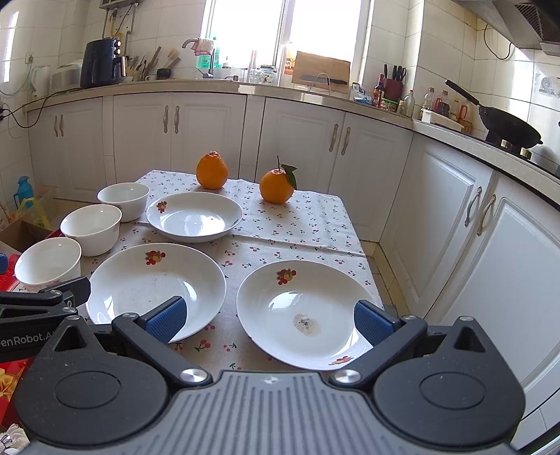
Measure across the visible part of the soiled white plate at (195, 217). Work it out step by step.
True size ≈ 17.6 cm
Edge pixels: (146, 217), (242, 217)
Apparent size = 242 − 146 = 96 px
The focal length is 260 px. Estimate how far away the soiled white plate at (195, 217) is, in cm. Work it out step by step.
Depth = focal length × true size ÷ apparent size = 260 × 17.6 ÷ 96 = 47.7 cm
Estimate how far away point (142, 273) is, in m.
0.337
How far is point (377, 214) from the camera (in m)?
1.353
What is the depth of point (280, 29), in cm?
131.6
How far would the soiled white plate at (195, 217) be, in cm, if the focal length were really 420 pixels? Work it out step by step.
Depth = focal length × true size ÷ apparent size = 420 × 17.6 ÷ 96 = 77.0 cm
